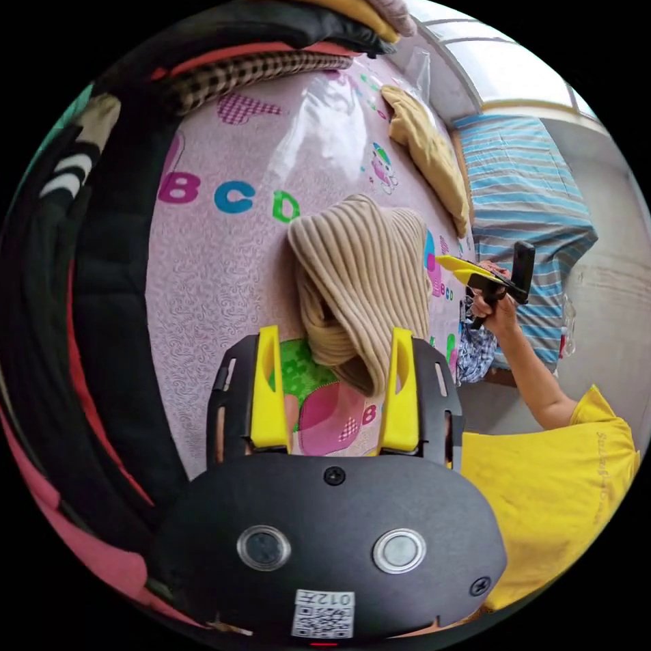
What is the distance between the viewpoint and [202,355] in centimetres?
19.0

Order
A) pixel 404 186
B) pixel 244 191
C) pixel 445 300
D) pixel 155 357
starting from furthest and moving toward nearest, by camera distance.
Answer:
pixel 445 300 > pixel 404 186 > pixel 244 191 > pixel 155 357

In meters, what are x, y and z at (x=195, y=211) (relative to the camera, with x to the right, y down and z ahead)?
(-0.149, -0.131, 0.167)

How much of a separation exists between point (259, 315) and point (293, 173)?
0.22 meters

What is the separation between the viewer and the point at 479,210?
42.68 inches

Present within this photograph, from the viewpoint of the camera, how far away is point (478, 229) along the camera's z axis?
116.4cm

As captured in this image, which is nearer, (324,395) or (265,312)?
(265,312)

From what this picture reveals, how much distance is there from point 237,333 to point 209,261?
90mm

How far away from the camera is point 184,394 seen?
17.6 cm

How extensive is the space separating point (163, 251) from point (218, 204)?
8.4cm

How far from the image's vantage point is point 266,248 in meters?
0.23

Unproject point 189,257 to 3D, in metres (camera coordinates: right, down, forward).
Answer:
(-0.149, -0.075, 0.173)

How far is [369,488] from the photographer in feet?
0.14

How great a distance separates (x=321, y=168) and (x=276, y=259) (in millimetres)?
197

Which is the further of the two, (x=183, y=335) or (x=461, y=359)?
(x=461, y=359)

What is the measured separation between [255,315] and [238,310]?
0.02m

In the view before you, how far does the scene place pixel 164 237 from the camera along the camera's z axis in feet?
0.49

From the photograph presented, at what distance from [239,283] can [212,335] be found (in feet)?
0.22

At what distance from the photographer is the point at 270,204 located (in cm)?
22.4

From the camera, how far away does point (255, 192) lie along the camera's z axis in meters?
0.21

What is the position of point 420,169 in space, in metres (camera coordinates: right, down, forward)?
(0.355, -0.589, 0.531)

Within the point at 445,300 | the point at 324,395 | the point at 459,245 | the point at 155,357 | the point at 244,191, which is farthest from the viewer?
the point at 459,245

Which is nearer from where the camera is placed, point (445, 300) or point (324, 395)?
point (324, 395)
